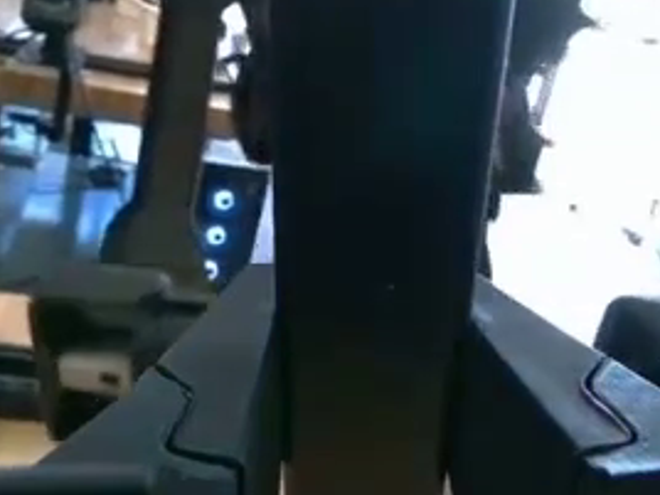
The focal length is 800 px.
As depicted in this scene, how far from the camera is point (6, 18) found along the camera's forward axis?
1699mm

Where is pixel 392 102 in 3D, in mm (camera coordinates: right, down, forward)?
(6, -14, 76)

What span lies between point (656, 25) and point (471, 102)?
4.673 metres

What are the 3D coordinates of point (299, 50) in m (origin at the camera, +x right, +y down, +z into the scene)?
(-0.003, -0.018, 0.073)

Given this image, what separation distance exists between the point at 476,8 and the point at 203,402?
0.042 m

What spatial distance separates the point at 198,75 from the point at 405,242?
1.581 ft

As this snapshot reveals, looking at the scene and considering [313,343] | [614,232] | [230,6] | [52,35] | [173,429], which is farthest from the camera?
[614,232]

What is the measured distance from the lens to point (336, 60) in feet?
0.243

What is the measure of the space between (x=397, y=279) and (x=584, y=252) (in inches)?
152.53

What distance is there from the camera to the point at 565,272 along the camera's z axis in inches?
137.05

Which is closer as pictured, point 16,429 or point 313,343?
point 313,343

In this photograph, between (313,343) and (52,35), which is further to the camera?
(52,35)

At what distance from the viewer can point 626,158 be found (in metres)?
4.404

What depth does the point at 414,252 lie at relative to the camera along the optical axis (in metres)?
0.085

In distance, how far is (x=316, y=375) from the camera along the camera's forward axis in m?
0.092

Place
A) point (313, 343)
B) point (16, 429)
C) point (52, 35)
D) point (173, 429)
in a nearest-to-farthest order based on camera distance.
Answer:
point (173, 429) → point (313, 343) → point (16, 429) → point (52, 35)

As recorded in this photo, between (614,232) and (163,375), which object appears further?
(614,232)

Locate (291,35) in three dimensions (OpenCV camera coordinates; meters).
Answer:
(-0.004, -0.020, 0.073)

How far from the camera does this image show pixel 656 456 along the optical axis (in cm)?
6.3

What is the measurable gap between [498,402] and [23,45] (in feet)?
5.675

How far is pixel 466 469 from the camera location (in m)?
0.092

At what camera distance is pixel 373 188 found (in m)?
0.081
